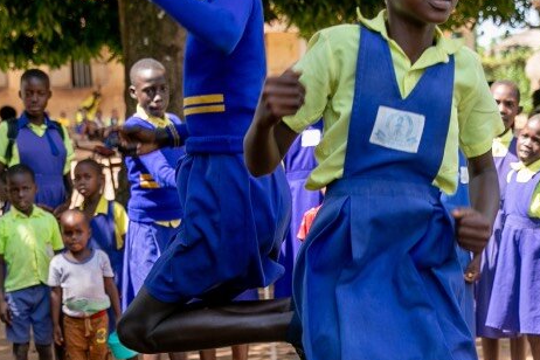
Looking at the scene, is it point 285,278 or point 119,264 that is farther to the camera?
point 119,264

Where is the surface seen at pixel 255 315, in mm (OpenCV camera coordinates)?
(-47, 436, 4334)

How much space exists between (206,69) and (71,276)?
3701 millimetres

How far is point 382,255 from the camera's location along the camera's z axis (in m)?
3.72

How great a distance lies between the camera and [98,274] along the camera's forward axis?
8022 mm

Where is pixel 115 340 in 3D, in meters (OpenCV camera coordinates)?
(-0.95, 0.99, 8.26)

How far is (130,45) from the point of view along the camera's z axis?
10029mm

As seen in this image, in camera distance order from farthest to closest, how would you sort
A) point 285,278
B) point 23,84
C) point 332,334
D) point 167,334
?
point 23,84, point 285,278, point 167,334, point 332,334

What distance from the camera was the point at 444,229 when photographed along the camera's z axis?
3.78 metres

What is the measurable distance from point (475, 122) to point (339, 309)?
0.71 m

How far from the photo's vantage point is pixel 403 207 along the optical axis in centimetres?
371

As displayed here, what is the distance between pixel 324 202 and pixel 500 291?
11.8 ft

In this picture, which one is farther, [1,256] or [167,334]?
[1,256]

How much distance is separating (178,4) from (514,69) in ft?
132

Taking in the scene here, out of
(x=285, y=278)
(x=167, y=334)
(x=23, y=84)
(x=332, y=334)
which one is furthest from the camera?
(x=23, y=84)

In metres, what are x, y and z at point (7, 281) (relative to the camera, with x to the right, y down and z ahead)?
(-1.59, 0.61, 8.11)

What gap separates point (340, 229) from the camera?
12.2ft

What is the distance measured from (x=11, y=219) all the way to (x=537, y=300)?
3201 mm

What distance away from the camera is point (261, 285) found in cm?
455

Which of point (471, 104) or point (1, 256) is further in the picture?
point (1, 256)

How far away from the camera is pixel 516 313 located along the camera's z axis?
23.8ft

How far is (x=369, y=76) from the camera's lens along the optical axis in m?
3.72

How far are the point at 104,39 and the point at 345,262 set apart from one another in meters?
9.09
